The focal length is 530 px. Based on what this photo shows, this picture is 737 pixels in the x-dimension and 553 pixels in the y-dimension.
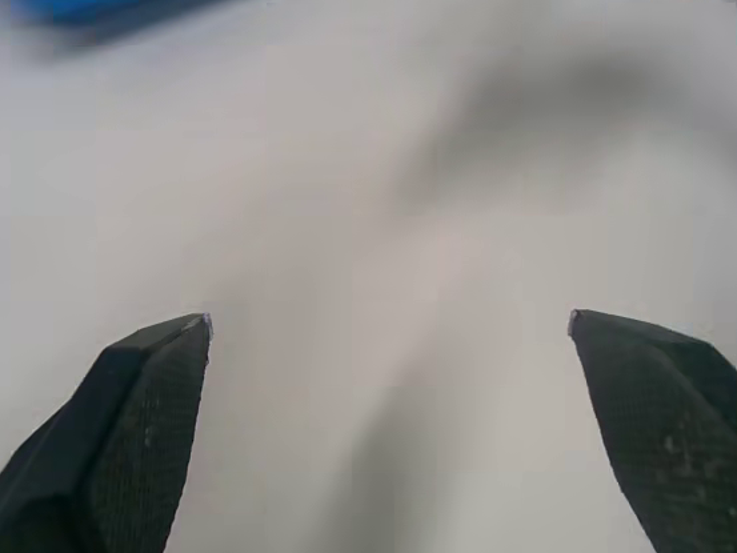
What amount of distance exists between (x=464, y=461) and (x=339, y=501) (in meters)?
0.04

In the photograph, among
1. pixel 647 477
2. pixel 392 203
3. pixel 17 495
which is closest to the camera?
pixel 17 495

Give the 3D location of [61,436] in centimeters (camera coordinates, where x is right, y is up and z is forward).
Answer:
(-3.6, -1.9, 6.0)

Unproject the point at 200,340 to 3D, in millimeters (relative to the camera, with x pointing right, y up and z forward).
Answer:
(-31, -12, 95)

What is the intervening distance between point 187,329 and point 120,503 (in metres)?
0.03

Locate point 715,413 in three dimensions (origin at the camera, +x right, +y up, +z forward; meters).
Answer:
(0.042, -0.017, 0.064)

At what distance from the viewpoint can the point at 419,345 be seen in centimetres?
18.4

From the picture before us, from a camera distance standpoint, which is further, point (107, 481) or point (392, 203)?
point (392, 203)

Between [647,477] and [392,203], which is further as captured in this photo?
[392,203]

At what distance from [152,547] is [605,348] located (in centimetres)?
7.8

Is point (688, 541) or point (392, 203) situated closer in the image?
point (688, 541)

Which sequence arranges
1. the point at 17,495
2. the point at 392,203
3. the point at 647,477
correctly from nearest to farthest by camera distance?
the point at 17,495, the point at 647,477, the point at 392,203

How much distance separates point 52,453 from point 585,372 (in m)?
0.09

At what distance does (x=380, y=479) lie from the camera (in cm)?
15.5

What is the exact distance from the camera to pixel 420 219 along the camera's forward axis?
8.70 inches

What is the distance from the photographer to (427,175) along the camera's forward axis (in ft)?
0.78

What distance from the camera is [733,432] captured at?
61 mm

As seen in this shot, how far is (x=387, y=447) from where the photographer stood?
0.16 meters

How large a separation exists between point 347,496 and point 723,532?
10.1 centimetres

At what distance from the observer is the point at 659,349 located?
7.6 centimetres

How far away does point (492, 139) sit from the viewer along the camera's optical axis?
268 millimetres

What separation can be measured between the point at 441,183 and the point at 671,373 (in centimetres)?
17.5

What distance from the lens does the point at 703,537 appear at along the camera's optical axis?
0.215 ft
